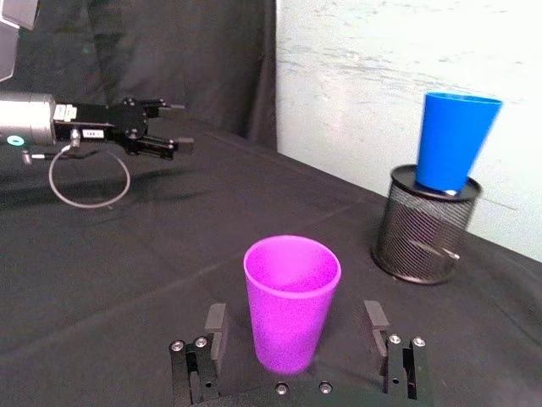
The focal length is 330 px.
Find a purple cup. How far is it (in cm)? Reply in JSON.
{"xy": [290, 306], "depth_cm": 19.0}
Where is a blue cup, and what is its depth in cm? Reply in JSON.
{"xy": [454, 142], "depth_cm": 28.6}
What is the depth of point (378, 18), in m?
0.742
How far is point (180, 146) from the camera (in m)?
0.403
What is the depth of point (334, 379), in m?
0.233
